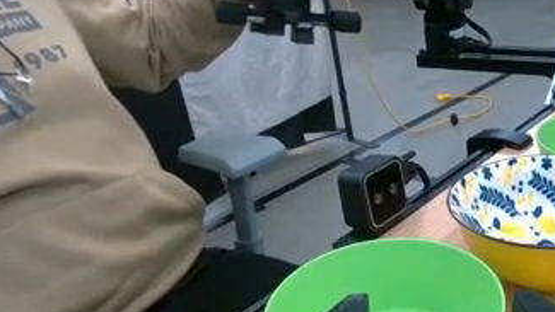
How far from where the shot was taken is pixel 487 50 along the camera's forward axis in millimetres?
747

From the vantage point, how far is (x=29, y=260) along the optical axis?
48.1 centimetres

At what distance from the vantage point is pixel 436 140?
239.4 cm

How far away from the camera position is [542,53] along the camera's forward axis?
0.682 metres

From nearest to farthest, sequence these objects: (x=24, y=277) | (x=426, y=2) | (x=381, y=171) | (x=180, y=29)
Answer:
(x=381, y=171)
(x=24, y=277)
(x=180, y=29)
(x=426, y=2)

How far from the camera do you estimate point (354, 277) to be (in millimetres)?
316

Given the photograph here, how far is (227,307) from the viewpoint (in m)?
0.514

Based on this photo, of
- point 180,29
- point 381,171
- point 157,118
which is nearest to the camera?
point 381,171

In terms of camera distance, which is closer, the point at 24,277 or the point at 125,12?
the point at 24,277

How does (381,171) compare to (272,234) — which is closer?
(381,171)

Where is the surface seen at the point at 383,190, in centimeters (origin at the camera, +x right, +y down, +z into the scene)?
(7.7, 2.5, 39.4)

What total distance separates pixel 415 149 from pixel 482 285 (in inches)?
83.82

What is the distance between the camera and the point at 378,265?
0.318 meters

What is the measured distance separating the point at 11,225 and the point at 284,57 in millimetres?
2010

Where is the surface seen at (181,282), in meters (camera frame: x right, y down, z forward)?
(-0.095, 0.130, 0.576)

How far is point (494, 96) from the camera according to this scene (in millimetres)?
2706

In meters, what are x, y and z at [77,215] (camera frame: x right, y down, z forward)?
(-0.172, 0.054, 0.517)

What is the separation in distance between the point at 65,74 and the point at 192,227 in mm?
186

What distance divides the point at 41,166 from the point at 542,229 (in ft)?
1.328

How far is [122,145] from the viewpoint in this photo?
1.913 ft

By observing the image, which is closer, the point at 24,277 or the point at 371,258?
the point at 371,258

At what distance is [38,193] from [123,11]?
9.81 inches

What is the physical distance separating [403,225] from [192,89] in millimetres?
1857
